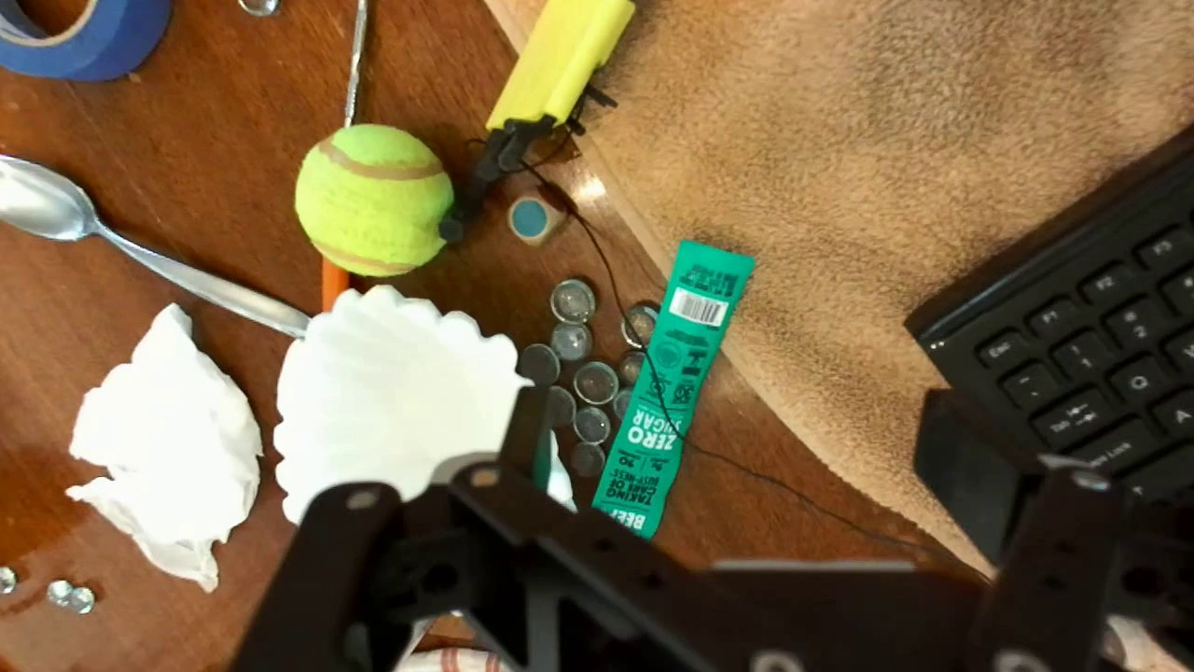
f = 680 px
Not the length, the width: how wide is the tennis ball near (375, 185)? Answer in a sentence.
The span of the tennis ball near (375, 185) from edge to edge is 5.8 centimetres.
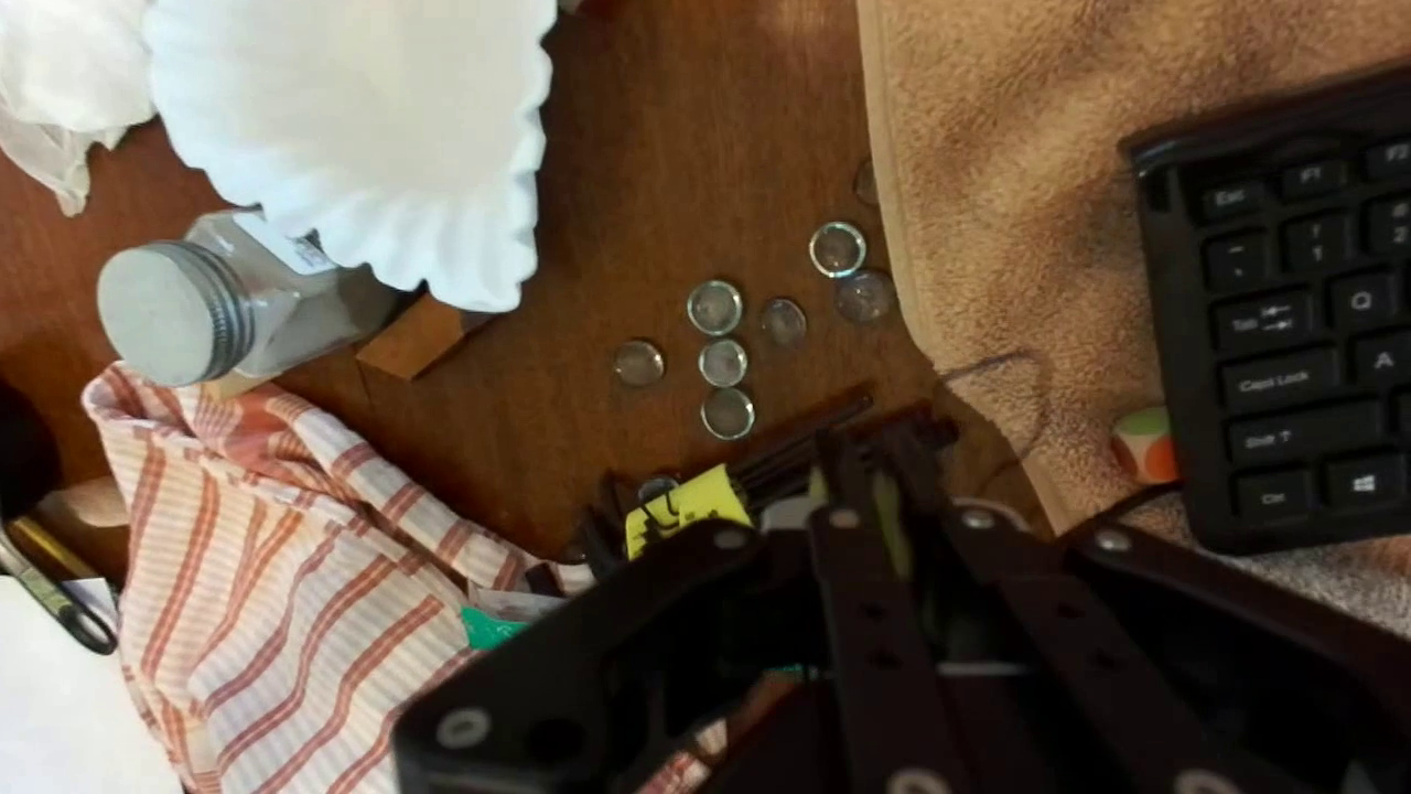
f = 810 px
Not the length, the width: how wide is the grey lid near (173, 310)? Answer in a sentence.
The span of the grey lid near (173, 310) from edge to edge is 4.4 centimetres.
